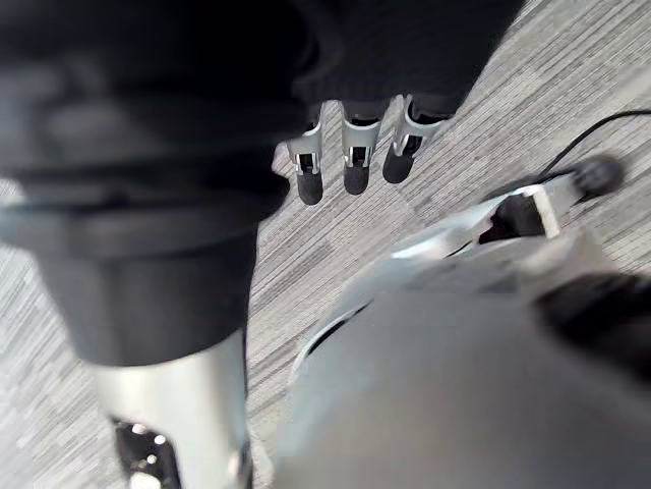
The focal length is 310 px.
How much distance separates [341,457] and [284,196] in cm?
7.7

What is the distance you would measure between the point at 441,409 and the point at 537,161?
57.4 cm

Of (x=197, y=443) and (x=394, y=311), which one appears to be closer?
(x=197, y=443)

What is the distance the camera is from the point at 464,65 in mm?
74

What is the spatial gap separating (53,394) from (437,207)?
1.459m

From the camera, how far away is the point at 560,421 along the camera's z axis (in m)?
0.072

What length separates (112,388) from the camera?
0.239 ft

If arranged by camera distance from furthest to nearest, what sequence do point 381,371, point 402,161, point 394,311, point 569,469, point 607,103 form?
point 607,103 > point 402,161 > point 394,311 > point 381,371 > point 569,469

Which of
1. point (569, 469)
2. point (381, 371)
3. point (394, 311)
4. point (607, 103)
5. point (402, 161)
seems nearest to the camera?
point (569, 469)

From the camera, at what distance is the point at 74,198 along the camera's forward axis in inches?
2.11

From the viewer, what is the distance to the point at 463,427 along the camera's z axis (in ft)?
0.268

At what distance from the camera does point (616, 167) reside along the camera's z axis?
0.472 meters

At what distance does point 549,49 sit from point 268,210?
0.667m

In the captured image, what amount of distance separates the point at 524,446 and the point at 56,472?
1.700 meters

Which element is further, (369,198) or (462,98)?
(369,198)

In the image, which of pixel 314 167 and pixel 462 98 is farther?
pixel 314 167

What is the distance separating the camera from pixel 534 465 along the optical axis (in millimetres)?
66

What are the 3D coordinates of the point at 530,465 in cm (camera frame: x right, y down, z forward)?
(4.6, 4.5, 6.7)

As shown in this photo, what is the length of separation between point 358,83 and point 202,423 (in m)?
0.091

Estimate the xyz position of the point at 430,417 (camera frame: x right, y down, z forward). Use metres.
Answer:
(0.033, 0.046, 0.089)

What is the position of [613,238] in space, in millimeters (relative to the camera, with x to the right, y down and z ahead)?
(462, -28, 476)

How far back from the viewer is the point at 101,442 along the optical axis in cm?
103.3

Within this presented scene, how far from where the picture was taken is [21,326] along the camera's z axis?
1214 millimetres
